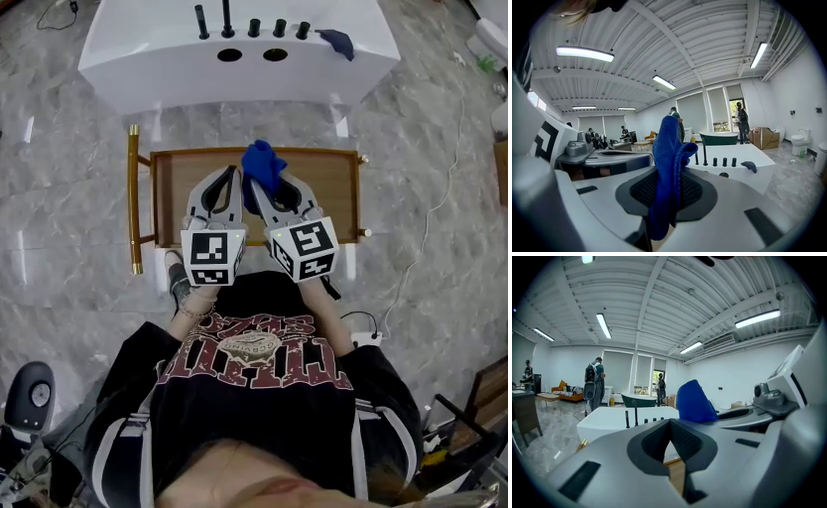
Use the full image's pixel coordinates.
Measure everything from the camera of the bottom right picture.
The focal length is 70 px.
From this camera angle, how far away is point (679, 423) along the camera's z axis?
8.8 centimetres

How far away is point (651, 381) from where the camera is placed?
12.842 feet

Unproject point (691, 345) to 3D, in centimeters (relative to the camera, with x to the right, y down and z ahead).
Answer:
(85.7, -140.0, 254.7)

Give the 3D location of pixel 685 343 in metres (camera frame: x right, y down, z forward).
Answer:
(0.655, -1.563, 2.713)

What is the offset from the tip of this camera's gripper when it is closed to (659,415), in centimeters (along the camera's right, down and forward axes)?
(-15.5, 45.8, 98.1)

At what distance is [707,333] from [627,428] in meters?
3.21

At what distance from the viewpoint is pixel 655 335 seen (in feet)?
7.71

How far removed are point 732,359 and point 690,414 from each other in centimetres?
369.8

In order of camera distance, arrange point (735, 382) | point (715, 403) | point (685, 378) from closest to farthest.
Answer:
1. point (735, 382)
2. point (715, 403)
3. point (685, 378)

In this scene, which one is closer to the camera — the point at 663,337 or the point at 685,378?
the point at 663,337

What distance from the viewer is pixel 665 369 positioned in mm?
4170

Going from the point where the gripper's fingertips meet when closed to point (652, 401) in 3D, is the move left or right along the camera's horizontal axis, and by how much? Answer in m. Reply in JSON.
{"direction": "left", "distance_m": 0.578}

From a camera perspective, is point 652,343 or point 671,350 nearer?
point 652,343

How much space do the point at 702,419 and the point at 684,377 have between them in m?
4.65

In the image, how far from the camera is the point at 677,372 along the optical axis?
444.1cm

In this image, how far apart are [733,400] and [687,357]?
3.35 metres

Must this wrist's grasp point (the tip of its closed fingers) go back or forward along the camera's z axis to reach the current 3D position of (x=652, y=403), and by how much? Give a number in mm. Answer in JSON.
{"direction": "forward", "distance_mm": 2337}

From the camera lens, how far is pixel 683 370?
15.203ft

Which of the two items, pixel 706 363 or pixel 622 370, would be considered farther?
pixel 706 363

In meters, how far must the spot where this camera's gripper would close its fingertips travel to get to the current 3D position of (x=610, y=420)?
1.02

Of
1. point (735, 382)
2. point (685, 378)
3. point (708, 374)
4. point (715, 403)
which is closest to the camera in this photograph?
point (735, 382)

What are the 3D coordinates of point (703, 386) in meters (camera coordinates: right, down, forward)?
(1.808, 0.180, 3.667)

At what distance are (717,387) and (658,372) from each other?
3088 mm

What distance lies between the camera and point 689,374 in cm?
463.4

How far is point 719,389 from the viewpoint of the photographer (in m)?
2.95

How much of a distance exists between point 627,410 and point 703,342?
330.2 centimetres

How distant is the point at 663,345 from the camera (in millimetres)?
3366
